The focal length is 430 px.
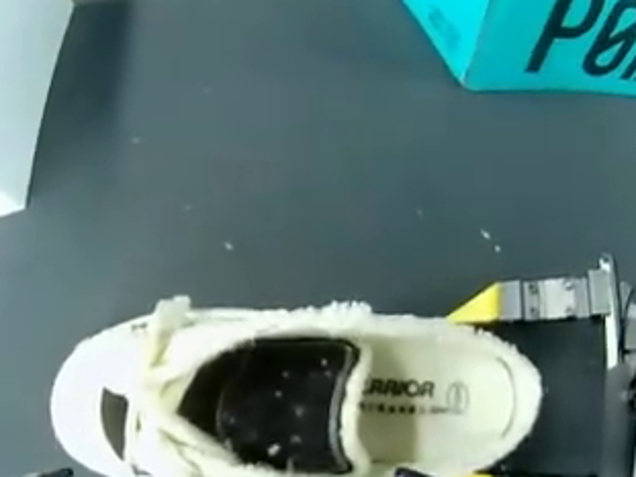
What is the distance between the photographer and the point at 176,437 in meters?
0.152

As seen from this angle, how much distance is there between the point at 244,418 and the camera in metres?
0.175

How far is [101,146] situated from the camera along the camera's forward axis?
0.311 m

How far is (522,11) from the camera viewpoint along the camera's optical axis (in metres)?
0.246

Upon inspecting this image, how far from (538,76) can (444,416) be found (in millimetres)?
279

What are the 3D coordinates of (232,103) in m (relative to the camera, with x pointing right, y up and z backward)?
(-0.062, 0.107, -0.321)

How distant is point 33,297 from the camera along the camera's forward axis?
26.1 centimetres

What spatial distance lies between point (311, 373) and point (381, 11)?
1.104ft

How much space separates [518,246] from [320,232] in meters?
0.135

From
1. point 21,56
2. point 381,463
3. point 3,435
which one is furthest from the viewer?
point 21,56

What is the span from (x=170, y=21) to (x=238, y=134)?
6.75 inches

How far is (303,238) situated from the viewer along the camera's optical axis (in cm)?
27.5

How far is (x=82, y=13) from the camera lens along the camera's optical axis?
0.394 meters

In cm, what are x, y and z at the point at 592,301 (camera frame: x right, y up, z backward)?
(13.9, -2.3, -18.4)

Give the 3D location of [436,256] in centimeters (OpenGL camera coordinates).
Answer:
(7.6, -0.9, -27.0)

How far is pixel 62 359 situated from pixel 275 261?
0.517ft

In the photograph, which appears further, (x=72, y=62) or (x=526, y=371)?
(x=72, y=62)

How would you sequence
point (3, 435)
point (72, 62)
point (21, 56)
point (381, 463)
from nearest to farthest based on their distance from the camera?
point (381, 463) → point (3, 435) → point (21, 56) → point (72, 62)

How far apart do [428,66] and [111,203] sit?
0.895ft

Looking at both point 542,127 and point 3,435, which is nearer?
point 3,435

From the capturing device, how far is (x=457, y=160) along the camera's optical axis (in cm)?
29.8

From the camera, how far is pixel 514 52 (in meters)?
0.284

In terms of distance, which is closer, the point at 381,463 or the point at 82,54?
the point at 381,463
